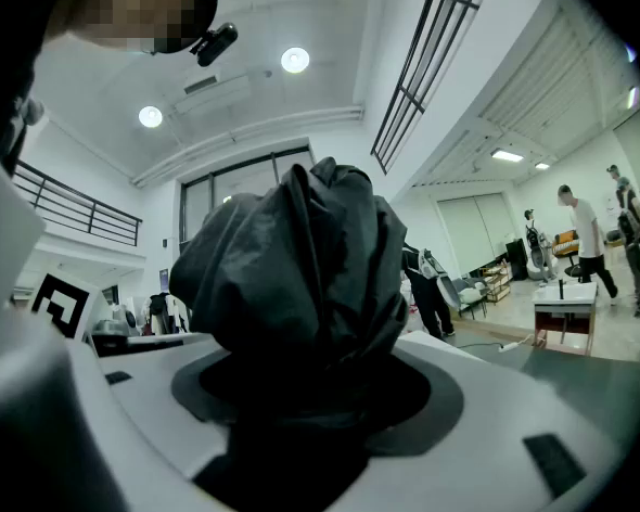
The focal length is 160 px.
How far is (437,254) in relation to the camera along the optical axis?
113.68 inches

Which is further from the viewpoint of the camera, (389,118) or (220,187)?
(220,187)

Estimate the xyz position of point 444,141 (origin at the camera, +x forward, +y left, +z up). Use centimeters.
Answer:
(141.4, -145.5, 133.4)

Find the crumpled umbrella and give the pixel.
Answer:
(296, 273)

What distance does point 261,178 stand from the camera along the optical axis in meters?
3.465

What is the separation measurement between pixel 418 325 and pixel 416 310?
209 mm

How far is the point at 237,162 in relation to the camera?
11.160ft

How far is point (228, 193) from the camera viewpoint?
340.8 centimetres

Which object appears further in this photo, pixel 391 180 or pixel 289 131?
pixel 289 131

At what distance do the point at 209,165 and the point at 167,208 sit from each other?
1.441 meters

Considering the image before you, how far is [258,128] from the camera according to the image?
2.943 meters

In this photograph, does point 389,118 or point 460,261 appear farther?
point 460,261

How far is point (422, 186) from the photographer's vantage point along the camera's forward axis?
10.224 ft

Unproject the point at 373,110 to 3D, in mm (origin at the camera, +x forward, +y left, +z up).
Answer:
(2664, -1133, 3043)

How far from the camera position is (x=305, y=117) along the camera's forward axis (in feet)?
9.825

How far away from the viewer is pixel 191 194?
338.5cm

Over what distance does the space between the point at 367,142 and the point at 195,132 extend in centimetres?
392.5

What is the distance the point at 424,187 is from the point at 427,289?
257.4cm
